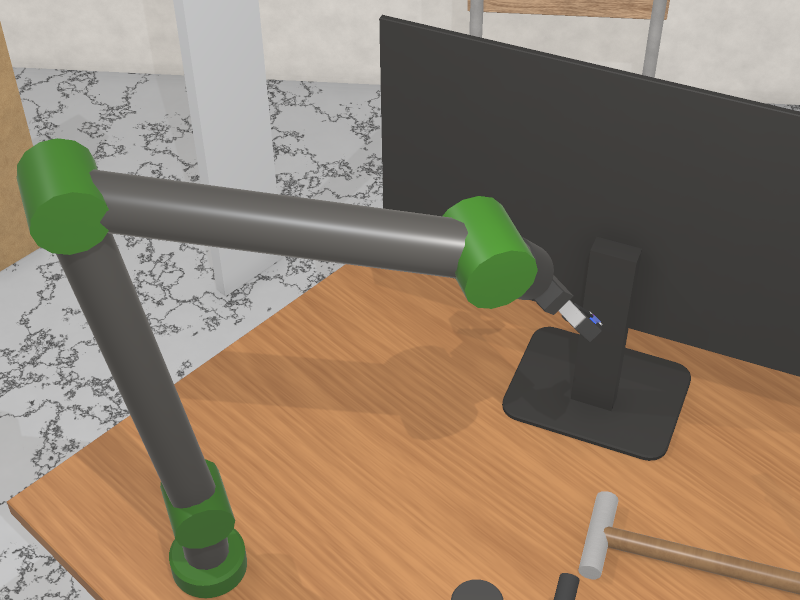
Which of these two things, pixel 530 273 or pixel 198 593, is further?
pixel 198 593

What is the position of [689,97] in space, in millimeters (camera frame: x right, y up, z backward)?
(300, 210, -1394)

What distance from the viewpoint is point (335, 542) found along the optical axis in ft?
5.30

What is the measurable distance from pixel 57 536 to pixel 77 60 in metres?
2.44

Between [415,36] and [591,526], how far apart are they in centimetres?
61.2

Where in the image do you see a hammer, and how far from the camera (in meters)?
[670, 552], 1.576 meters

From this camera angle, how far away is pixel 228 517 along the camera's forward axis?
147.5cm

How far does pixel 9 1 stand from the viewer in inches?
144.85

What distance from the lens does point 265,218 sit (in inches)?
44.65

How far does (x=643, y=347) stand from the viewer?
183.0 centimetres

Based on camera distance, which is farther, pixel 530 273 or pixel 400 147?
pixel 400 147

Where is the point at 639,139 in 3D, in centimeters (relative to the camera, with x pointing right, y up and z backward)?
(25.9, 17.4, -145.7)

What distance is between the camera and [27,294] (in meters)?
3.21

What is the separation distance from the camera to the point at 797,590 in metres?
1.55

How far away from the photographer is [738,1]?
3480mm

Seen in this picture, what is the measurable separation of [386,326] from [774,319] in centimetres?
54.4

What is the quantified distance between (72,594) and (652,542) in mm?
1450

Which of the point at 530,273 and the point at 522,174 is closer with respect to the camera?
the point at 530,273
